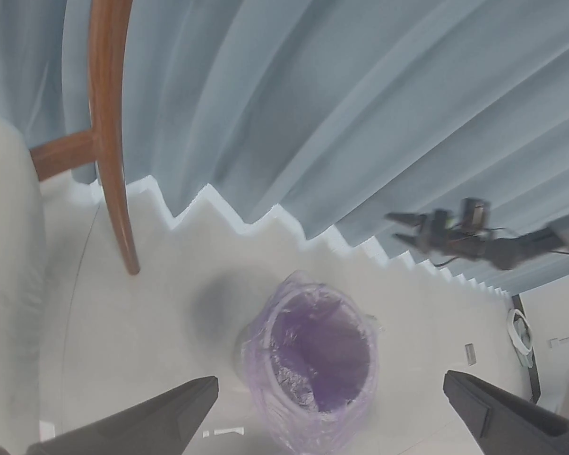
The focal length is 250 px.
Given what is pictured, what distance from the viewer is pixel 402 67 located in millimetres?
379

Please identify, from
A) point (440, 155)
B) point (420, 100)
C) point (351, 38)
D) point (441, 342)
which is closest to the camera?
point (351, 38)

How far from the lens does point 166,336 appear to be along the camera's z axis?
0.47m

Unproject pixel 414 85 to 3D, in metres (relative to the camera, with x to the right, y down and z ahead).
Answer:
(0.231, -0.275, 0.387)

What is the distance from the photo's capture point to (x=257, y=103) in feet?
1.52

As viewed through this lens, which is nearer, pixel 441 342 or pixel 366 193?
pixel 366 193

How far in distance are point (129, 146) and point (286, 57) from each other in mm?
350

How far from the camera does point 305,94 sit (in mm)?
396

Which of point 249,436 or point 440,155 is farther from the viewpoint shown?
point 440,155

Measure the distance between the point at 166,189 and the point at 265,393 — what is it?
469 mm

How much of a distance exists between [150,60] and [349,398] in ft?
2.11

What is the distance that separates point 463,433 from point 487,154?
1.19m

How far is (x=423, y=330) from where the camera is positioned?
0.85m

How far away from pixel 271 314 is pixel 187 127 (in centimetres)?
33.2

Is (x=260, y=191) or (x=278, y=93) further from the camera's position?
(x=260, y=191)

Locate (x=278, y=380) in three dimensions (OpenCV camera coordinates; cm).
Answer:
(-1.5, 21.2, 30.4)

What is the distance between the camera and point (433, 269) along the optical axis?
1.12m

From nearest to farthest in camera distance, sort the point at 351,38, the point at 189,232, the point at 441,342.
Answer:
the point at 351,38, the point at 189,232, the point at 441,342

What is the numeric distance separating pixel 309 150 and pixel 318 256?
0.40m

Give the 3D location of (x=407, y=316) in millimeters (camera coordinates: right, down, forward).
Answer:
(481, 350, 842)

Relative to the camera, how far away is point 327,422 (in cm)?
30.4

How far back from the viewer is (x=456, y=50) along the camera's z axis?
1.026 ft

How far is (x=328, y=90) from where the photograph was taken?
370 millimetres
